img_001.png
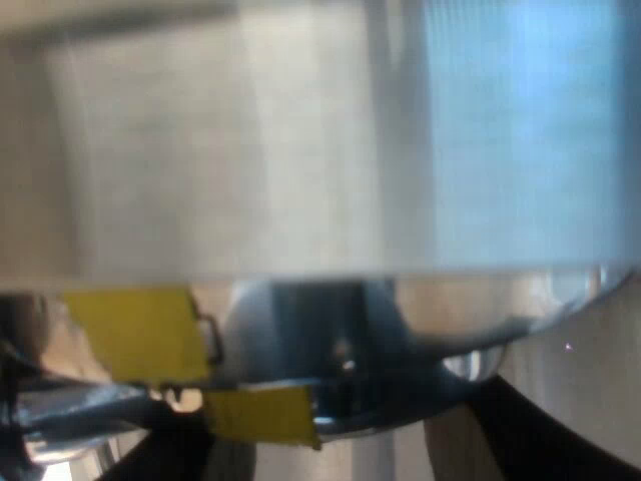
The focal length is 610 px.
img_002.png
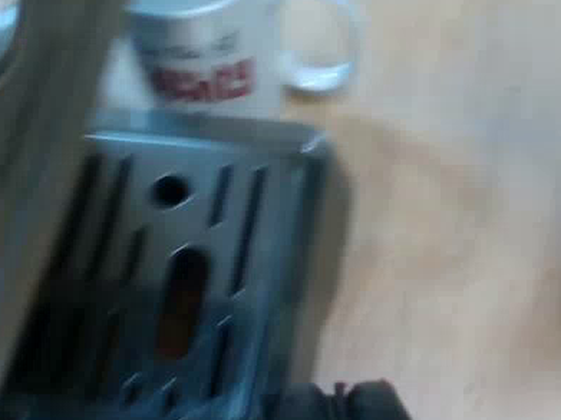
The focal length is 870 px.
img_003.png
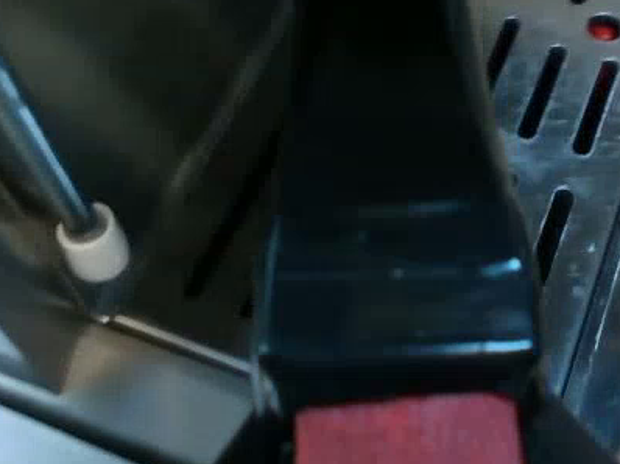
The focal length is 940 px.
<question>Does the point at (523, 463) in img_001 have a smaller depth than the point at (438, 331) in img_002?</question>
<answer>Yes.</answer>
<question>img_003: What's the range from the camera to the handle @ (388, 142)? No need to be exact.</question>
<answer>10 centimetres.</answer>
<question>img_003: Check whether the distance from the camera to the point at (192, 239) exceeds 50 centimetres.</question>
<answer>No.</answer>
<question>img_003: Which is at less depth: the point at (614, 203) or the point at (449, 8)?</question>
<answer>The point at (449, 8).</answer>
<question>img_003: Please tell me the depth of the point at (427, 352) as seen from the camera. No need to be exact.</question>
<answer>9 centimetres.</answer>
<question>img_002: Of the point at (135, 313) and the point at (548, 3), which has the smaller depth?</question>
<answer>The point at (135, 313).</answer>
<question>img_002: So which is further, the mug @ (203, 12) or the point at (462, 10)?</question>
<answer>The point at (462, 10).</answer>
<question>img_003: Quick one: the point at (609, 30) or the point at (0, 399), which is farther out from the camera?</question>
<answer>The point at (609, 30).</answer>
